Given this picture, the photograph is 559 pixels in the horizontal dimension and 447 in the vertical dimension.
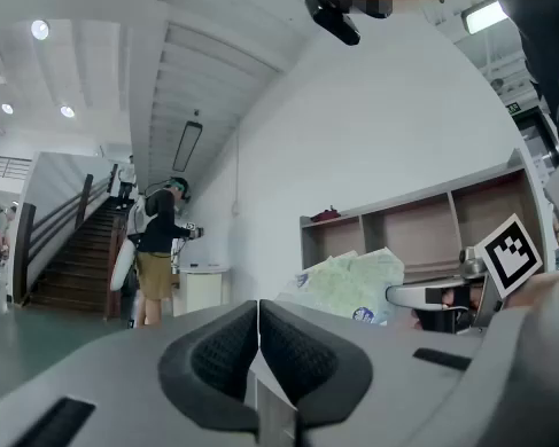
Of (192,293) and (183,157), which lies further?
(183,157)

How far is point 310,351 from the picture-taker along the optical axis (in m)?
0.07

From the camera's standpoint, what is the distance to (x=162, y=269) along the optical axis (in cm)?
120.2

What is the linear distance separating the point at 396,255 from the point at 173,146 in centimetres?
310.9

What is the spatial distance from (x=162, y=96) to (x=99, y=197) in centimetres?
449.0

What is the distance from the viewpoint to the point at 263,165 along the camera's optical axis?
1497mm

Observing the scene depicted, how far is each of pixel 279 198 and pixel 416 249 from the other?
90.3 cm

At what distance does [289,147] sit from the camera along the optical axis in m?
1.23

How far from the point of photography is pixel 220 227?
2147 millimetres

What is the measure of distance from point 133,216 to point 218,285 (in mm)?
933

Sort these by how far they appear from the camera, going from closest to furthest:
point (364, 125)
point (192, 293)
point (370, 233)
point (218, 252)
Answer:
point (370, 233) → point (364, 125) → point (192, 293) → point (218, 252)

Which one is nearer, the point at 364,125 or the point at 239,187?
the point at 364,125

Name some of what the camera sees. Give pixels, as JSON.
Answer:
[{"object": "pack", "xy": [350, 283]}]

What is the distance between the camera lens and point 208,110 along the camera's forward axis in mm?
1852

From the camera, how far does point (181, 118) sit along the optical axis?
6.131 feet

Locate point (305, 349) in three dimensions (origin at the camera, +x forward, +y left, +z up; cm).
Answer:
(7.0, -1.3, -5.7)

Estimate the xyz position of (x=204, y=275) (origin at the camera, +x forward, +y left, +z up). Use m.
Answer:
(1.322, 0.610, -0.440)

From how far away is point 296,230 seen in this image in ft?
3.58
